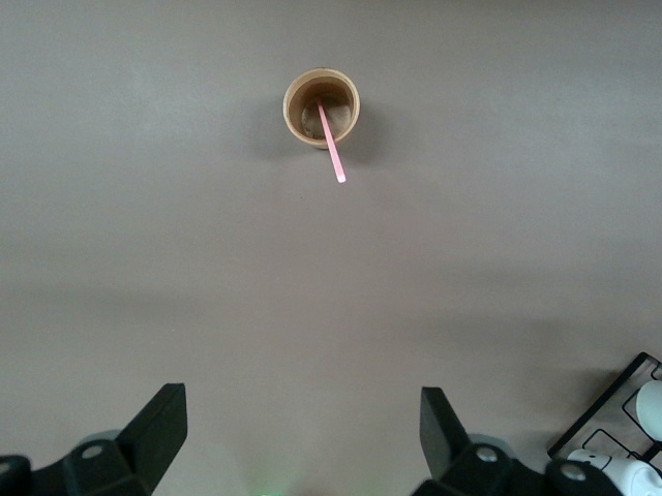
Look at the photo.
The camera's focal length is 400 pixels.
What two moves in the plane at right angles to the fingers would put the TCP in line with the tan-brown cup?
Answer: Right: 0.2 cm, up: 21.5 cm
If the end effector should aim straight at the pink chopstick, what in-plane move is needed?
Answer: Right: 1.6 cm, up: 11.1 cm
how far do the fingers have to go forward to get to the pink chopstick
Answer: 22.7 cm
How much does the wrist need to advance for the fingertips to be even with the tan-brown cup?
Answer: 32.0 cm
